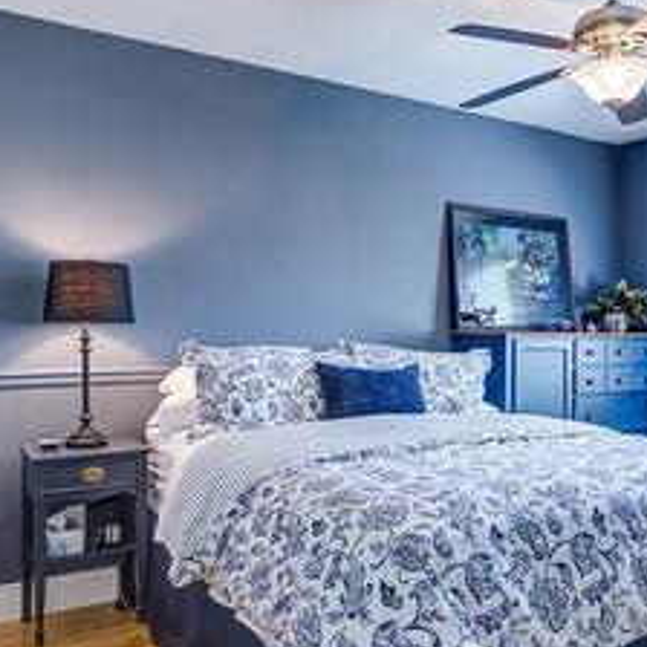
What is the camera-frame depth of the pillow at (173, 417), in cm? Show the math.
Edges: (148, 421), (195, 421)
Physical size across the line of sight: about 19.5 cm
Size in pixels = 195 - 148 = 47 px
Focal length: about 740 px
Depth = focal length * physical size / size in pixels = 740 * 19.5 / 47 = 307.0 cm
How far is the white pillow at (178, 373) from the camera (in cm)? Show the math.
Edges: (183, 341), (176, 395)
Physical size across the line of sight: about 23.1 cm
Size in pixels = sqrt((183 - 176)^2 + (395 - 341)^2) = 54 px
Depth = focal length * physical size / size in pixels = 740 * 23.1 / 54 = 316.6 cm
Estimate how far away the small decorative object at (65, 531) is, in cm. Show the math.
Edges: (66, 506), (66, 557)
Physical size across the line of sight: about 19.7 cm
Size in pixels = 557 - 506 = 51 px
Depth = focal length * physical size / size in pixels = 740 * 19.7 / 51 = 285.8 cm
